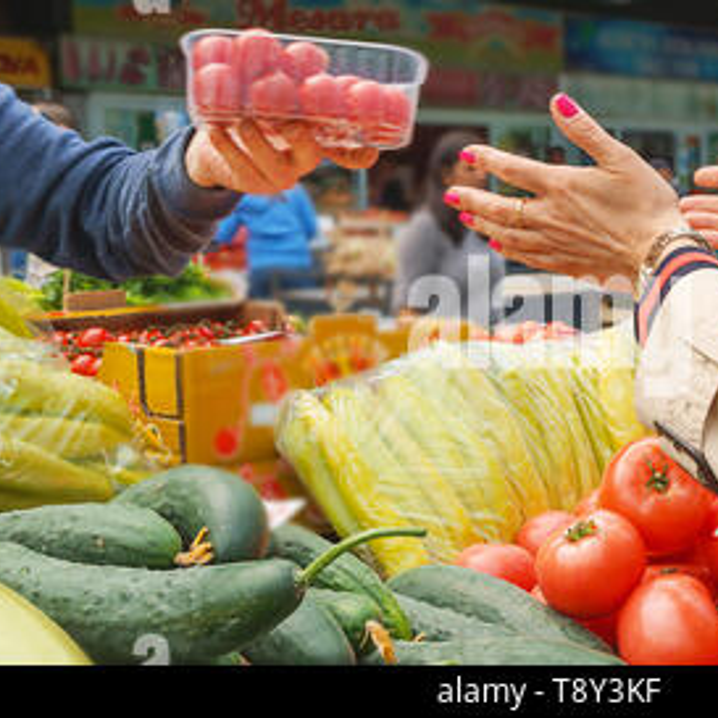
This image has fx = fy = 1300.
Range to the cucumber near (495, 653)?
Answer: 81.8 cm
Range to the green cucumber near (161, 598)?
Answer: 72.9 cm
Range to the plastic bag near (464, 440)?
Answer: 107.5 cm
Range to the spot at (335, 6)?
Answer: 80.1 cm
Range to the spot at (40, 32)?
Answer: 80.5 cm
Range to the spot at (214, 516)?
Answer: 78.3 cm
